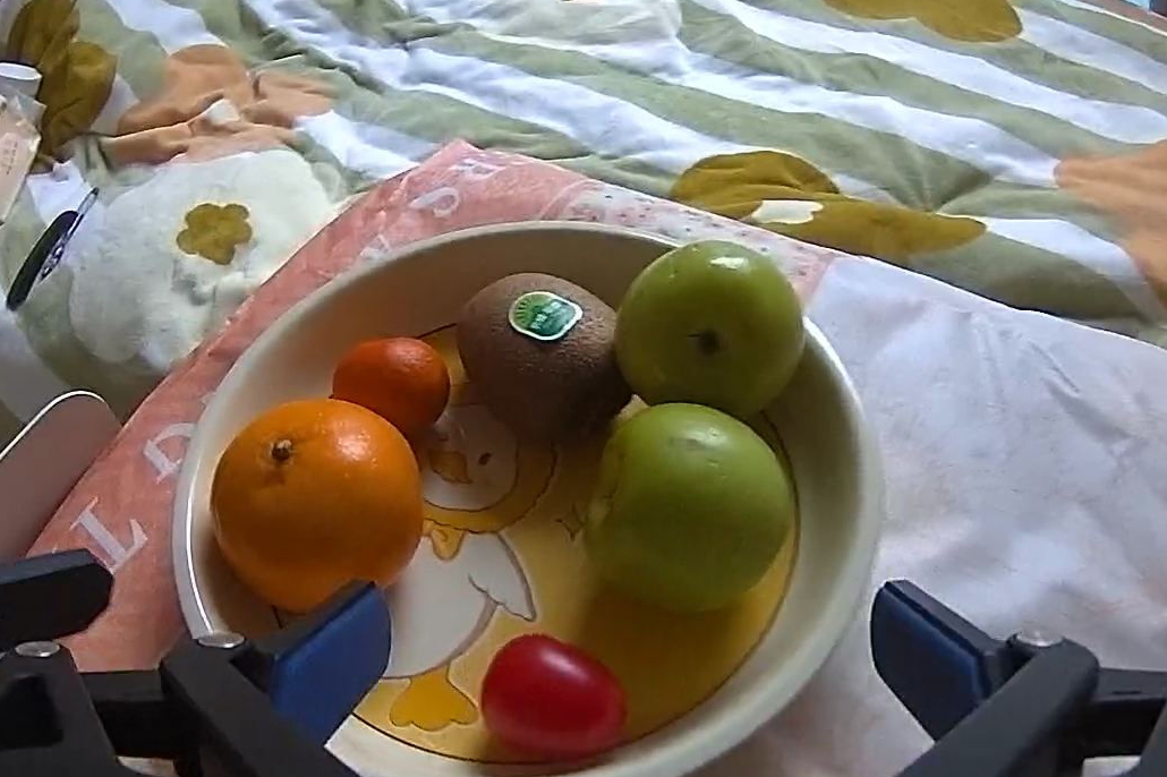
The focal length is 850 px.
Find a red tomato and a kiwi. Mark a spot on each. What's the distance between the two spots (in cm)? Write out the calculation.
Red tomato: at (554, 700), depth ~ 18.4 cm
Kiwi: at (535, 343), depth ~ 24.4 cm
Offset in the image plane ~ 8.5 cm
Depth offset = 24.4 - 18.4 = 6.0 cm
Distance = sqrt(offset in the image plane**2 + depth offset**2) = sqrt(8.5**2 + 6.0**2) = 10.4 cm
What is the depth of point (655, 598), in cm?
20.7
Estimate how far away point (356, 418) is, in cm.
21.4
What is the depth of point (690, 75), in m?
0.800
